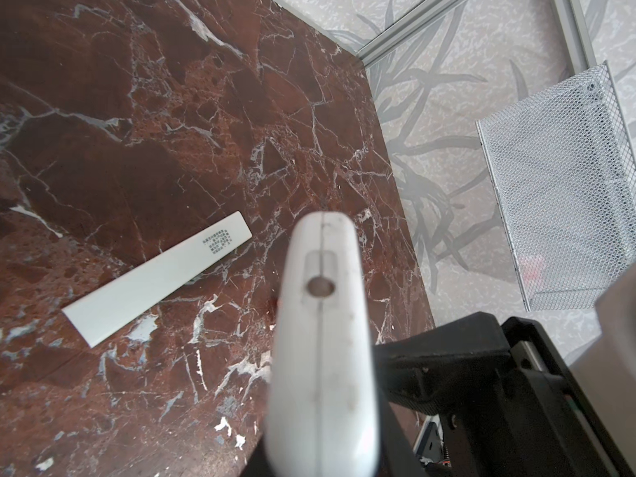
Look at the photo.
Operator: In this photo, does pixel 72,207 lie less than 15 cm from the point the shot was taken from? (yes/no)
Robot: no
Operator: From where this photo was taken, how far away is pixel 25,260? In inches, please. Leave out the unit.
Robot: 7.0
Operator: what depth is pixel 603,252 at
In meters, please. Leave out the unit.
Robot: 0.457
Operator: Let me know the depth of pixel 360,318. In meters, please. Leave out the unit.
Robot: 0.073
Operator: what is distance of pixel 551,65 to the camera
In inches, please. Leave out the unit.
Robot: 19.3
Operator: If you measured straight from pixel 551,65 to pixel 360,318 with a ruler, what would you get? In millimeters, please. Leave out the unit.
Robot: 678
